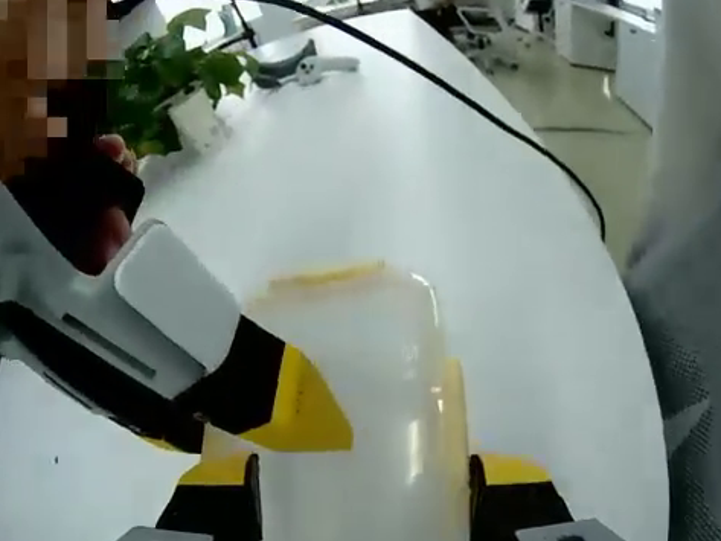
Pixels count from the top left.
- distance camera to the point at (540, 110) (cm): 186.8
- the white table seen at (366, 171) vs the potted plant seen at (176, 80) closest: white table
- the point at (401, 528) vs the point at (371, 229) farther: point at (371, 229)
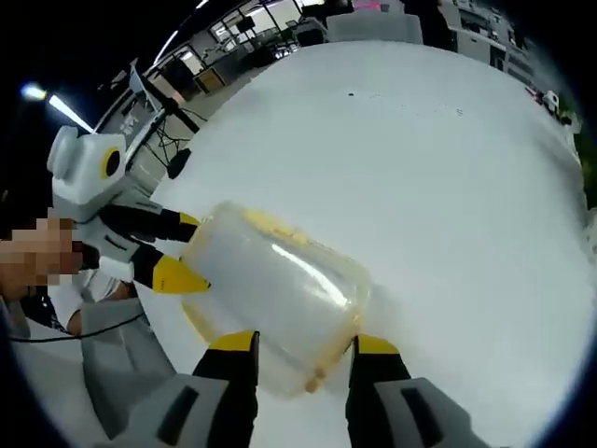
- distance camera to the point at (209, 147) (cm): 42.6
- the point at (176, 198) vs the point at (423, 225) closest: point at (423, 225)
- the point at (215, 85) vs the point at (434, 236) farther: point at (215, 85)
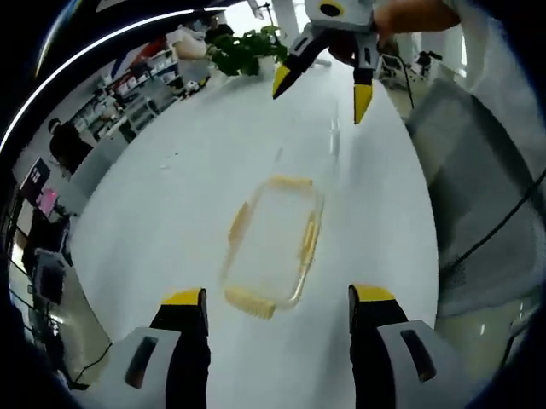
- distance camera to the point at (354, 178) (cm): 27.6
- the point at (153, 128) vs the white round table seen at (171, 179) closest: white round table seen at (171, 179)
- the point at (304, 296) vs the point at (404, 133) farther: point at (404, 133)
